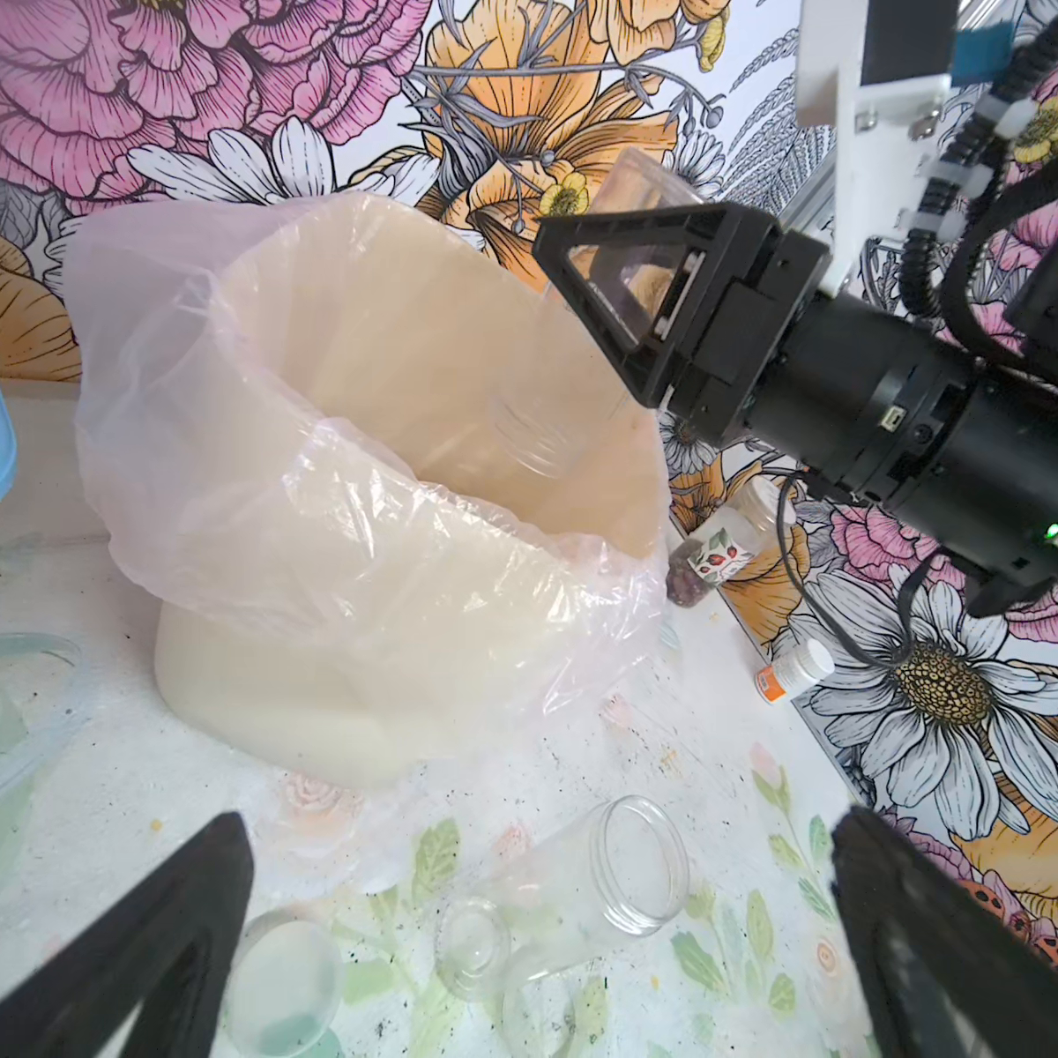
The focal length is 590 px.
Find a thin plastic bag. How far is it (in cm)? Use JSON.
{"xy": [402, 592], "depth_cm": 21.3}
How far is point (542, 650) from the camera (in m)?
0.22
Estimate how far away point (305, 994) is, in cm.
31.5
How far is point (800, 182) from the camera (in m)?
0.75
